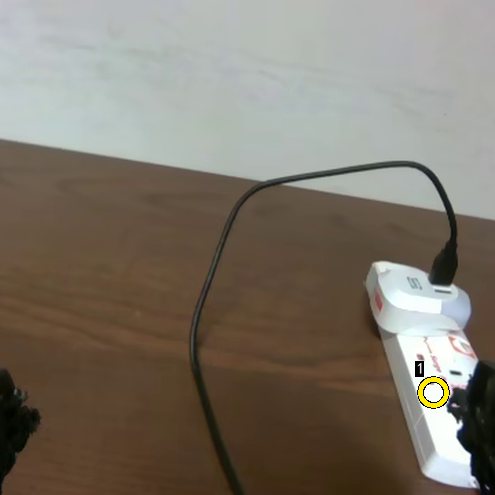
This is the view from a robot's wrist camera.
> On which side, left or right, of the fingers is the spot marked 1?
Pretty sure it's right.
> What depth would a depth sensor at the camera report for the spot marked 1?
It's 30.1 cm away.
